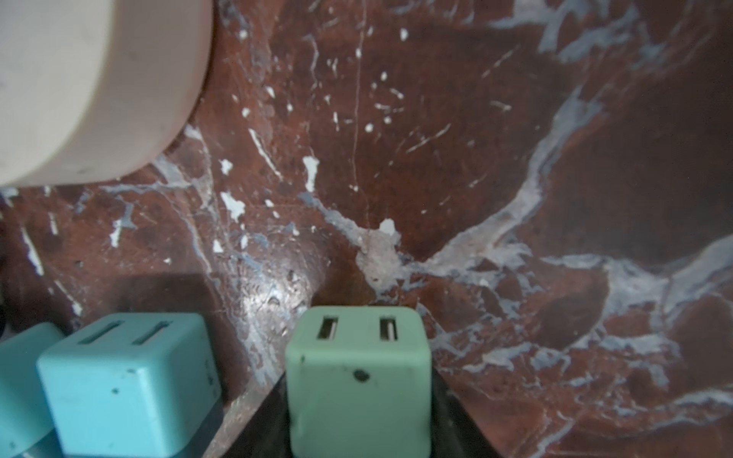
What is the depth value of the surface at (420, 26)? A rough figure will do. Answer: Roughly 7 cm from the viewpoint.
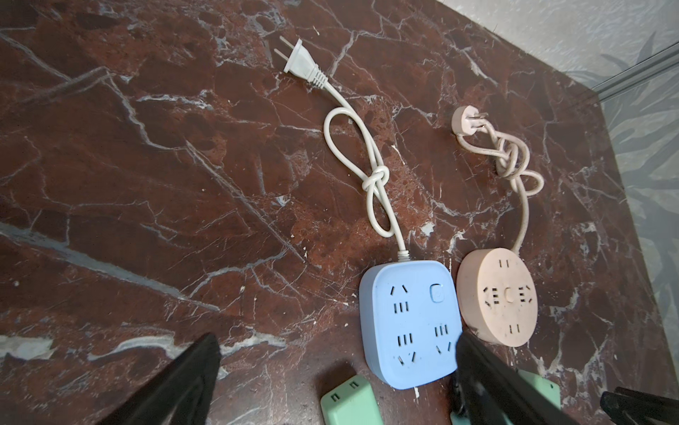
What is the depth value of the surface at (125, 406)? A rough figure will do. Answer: Roughly 6 cm from the viewpoint.
